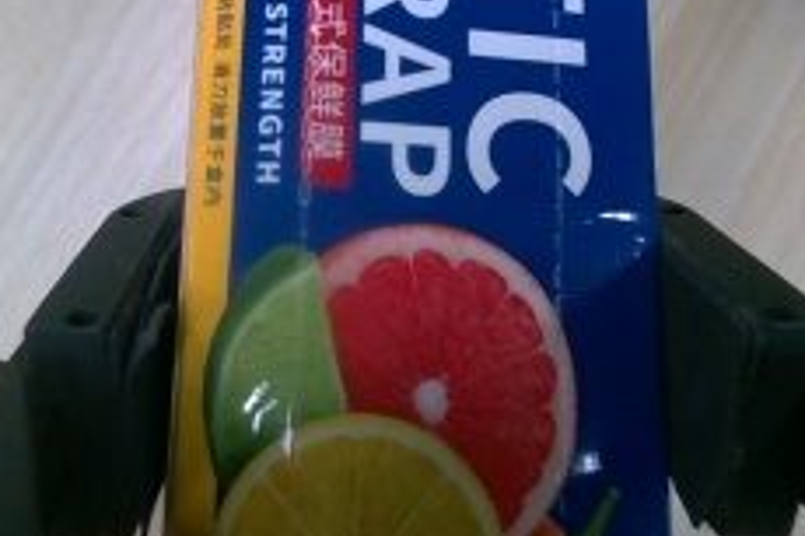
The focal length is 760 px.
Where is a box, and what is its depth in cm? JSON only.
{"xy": [421, 467], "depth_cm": 7.1}
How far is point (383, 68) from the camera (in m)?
0.077
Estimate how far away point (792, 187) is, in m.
0.146
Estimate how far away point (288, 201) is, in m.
0.075
